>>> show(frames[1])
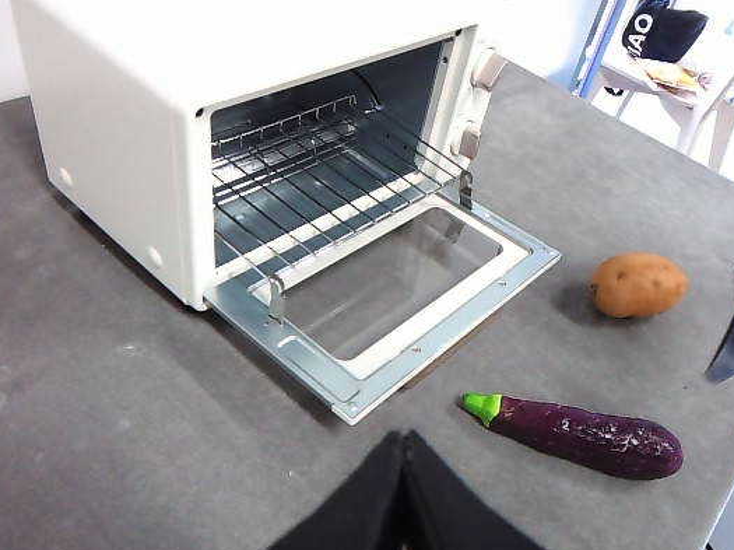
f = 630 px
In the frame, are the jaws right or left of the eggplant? left
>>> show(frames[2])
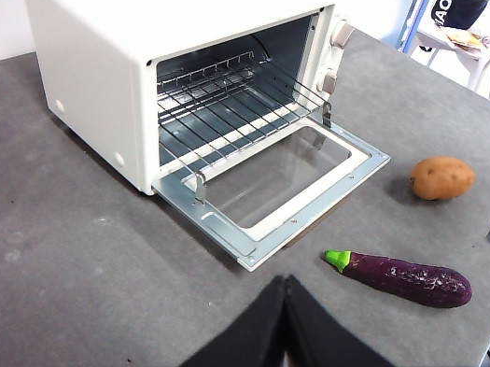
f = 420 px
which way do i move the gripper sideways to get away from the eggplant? left
